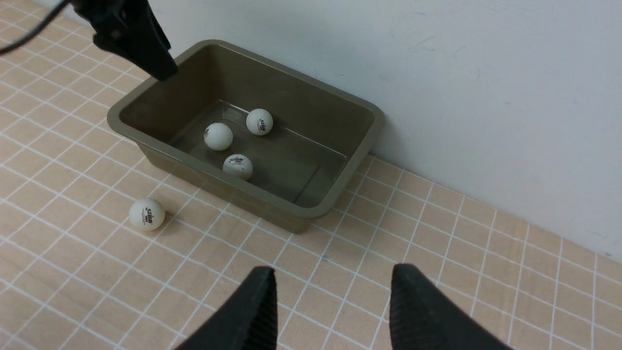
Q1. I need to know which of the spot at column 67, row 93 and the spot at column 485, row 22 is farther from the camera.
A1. the spot at column 67, row 93

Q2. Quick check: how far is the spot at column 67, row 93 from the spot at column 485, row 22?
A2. approx. 60.2cm

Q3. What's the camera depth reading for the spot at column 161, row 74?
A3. approx. 42.3cm

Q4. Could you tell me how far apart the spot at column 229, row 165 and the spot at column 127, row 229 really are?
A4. approx. 14.6cm

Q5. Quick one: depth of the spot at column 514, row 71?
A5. approx. 50.3cm

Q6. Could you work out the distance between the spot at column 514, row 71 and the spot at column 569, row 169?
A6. approx. 15.1cm

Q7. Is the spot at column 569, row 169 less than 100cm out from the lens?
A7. yes

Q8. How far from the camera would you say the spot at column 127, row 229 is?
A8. approx. 54.3cm

